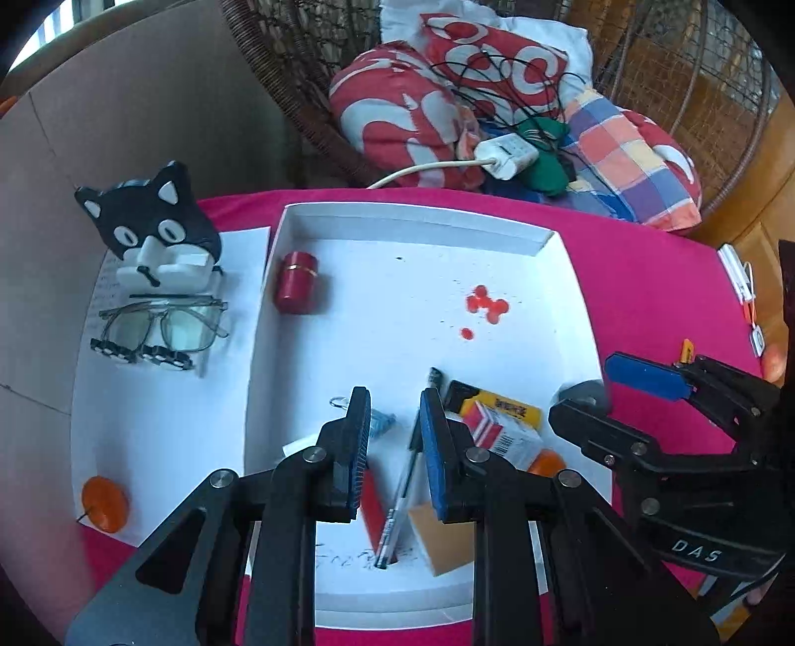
If a scanner moves across this frame left to right, which of the white charger near (515, 153) or the red cylinder near (299, 265) gets scanned earlier?
The red cylinder.
If this scene were split into depth-ordered layers for compositing, would the layer for the white charger near (515, 153) sit above the layer for the red cylinder near (299, 265)?
No.
Imagine a barrier running down the right edge of the frame. Which would be nearer to it sideways, the white charger near (515, 153) or the red cylinder near (299, 265)?
The white charger.
Leaving out the nearer of the white charger near (515, 153) and the red cylinder near (299, 265) to the camera, is the red cylinder near (299, 265) the one left?
No.
